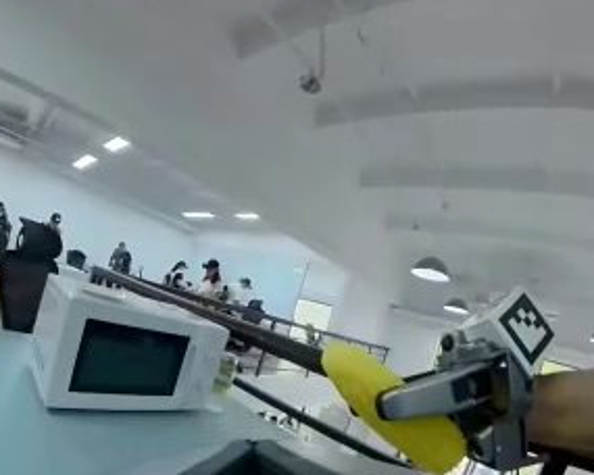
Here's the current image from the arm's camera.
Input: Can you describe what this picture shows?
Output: A gripper holds a long yellow object near a white microwave on a pale blue surface, in a large white room with people in the background.
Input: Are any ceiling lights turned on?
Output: Yes, several are lit.
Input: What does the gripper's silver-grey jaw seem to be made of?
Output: Metal
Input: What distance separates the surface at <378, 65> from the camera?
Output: approx. 3.14m
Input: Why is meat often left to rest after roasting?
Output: So it keeps its juices
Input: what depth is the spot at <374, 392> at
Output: approx. 0.23m
